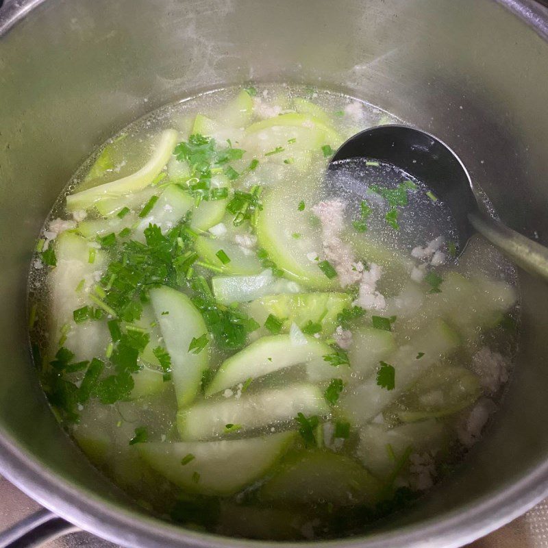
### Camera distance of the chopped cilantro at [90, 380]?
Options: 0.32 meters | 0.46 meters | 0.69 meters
0.32 meters

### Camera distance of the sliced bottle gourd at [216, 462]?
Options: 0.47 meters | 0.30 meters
0.30 meters

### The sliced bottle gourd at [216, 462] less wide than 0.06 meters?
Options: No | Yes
Yes

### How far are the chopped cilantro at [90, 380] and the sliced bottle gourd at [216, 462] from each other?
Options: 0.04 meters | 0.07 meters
0.07 meters

